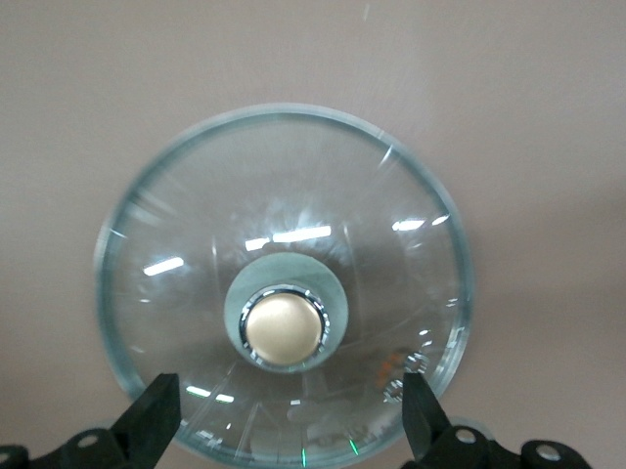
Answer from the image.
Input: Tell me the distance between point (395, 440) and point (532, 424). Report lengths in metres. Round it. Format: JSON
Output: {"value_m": 0.10}
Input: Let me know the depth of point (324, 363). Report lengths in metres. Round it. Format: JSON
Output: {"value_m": 0.25}
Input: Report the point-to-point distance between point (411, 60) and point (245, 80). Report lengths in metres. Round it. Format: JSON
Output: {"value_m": 0.10}
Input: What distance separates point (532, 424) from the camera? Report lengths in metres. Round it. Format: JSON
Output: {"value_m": 0.26}
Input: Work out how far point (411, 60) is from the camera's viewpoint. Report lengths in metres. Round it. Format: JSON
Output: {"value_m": 0.23}
